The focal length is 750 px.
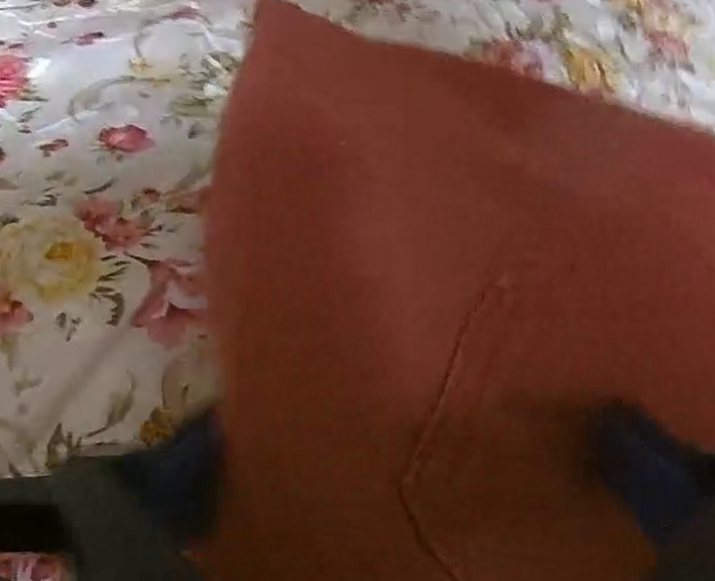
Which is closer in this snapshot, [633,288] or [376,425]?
[376,425]

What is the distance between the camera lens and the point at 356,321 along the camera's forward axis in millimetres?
144

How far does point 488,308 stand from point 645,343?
37 mm

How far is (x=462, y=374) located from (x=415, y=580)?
0.133ft

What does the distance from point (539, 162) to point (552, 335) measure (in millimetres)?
44

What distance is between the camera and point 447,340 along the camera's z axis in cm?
14.5

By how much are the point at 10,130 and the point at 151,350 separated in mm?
91

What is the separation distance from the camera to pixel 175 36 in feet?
0.79

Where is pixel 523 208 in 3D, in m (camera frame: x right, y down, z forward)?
(0.037, -0.018, 0.163)

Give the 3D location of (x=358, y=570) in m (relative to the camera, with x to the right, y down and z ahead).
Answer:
(0.000, 0.048, 0.123)

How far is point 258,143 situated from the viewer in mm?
168

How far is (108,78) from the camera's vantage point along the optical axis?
22.3 centimetres

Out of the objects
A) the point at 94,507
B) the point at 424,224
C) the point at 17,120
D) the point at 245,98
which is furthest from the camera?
the point at 17,120

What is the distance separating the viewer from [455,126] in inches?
6.77

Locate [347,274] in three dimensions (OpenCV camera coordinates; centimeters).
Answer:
(-0.2, -0.3, 14.9)

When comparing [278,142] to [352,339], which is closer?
[352,339]

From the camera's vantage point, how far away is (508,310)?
0.15 meters

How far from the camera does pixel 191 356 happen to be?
0.17m

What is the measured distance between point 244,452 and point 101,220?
8.4 cm

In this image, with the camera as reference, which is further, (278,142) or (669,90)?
(669,90)

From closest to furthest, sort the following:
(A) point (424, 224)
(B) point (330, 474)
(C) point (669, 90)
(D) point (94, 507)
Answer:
(D) point (94, 507)
(B) point (330, 474)
(A) point (424, 224)
(C) point (669, 90)

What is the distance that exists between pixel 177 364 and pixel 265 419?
0.04m

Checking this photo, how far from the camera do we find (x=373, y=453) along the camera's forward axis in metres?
0.13
